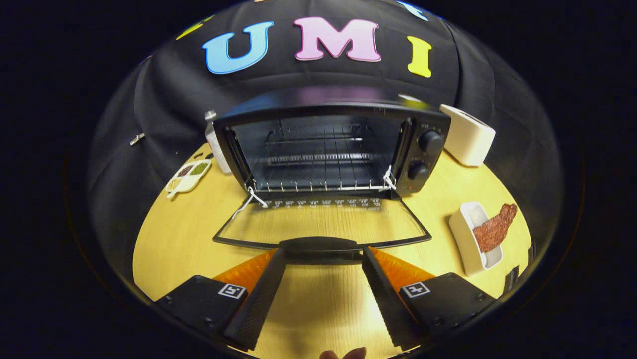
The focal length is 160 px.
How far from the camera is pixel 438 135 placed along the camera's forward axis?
17.1 cm

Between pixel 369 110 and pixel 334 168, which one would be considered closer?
pixel 369 110

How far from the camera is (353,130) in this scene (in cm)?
40.7

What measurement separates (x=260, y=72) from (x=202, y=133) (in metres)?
0.43

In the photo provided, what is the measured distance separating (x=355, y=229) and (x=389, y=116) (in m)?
0.19

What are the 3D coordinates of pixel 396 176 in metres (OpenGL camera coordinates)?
(0.119, 0.018, -0.246)

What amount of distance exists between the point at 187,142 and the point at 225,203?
0.61 meters

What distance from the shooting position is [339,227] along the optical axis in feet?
0.82

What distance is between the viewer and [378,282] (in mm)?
88

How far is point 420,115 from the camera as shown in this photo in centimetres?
16.4

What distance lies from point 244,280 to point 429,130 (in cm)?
27.1

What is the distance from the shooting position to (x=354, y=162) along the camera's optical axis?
0.33 m

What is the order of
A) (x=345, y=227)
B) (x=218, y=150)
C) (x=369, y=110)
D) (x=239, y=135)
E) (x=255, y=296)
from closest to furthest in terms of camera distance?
(x=255, y=296) < (x=369, y=110) < (x=239, y=135) < (x=345, y=227) < (x=218, y=150)

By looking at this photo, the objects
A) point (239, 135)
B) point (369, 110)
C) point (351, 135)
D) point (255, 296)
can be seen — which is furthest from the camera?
point (351, 135)

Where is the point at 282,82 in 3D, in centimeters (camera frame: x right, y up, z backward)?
(-16.4, 47.9, -51.3)

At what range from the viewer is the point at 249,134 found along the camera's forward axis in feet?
0.79

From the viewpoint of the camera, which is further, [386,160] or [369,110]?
[386,160]

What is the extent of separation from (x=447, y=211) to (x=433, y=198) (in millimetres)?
47

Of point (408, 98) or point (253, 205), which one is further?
point (253, 205)

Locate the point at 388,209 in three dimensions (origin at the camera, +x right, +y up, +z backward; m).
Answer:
(0.116, -0.047, -0.272)

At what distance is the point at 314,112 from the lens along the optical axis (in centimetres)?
16.8

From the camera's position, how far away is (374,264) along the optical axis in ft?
0.36

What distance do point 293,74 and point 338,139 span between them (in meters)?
0.42
